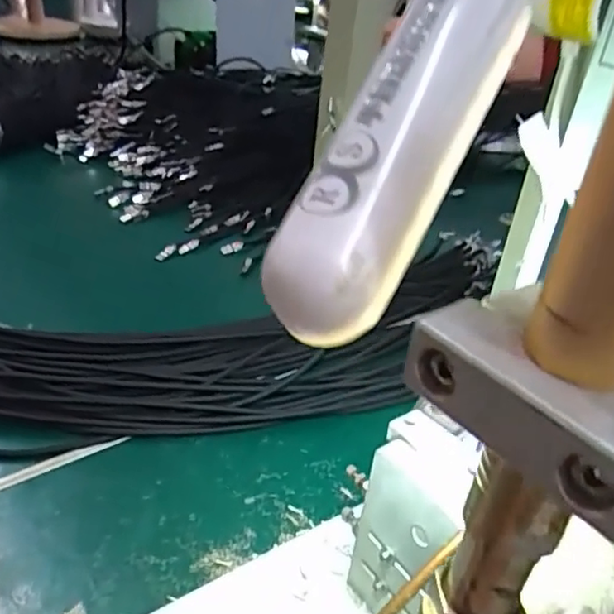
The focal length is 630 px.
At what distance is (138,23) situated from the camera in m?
1.293

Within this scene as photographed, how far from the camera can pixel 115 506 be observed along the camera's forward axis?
32.8 centimetres

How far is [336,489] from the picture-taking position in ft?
1.159

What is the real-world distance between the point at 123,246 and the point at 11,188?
141mm

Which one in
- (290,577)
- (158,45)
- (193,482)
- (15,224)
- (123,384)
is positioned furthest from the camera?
(158,45)

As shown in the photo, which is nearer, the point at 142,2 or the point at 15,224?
the point at 15,224

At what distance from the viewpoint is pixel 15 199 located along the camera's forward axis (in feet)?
2.420

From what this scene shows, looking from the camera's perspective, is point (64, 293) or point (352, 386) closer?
point (352, 386)

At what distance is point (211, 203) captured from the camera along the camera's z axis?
2.252 feet

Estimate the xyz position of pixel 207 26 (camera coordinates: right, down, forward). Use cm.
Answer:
(-17.5, -49.1, 112.0)

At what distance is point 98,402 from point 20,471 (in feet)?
0.187

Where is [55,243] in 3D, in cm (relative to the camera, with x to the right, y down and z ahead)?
(-29.9, -7.5, 75.1)

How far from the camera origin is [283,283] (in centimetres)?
11.2

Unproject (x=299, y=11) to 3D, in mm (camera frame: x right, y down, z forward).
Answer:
(-14, -542, 1169)

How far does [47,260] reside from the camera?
0.755 m

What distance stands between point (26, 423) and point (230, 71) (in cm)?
77.4

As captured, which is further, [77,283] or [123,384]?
[77,283]

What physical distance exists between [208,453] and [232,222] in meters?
0.334

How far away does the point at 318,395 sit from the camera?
1.361ft

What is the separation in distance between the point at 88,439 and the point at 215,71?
2.497ft

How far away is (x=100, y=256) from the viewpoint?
2.483 ft

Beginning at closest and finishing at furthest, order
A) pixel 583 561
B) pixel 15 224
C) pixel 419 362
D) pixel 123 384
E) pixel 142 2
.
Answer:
pixel 419 362 → pixel 583 561 → pixel 123 384 → pixel 15 224 → pixel 142 2

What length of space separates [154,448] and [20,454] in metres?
0.073
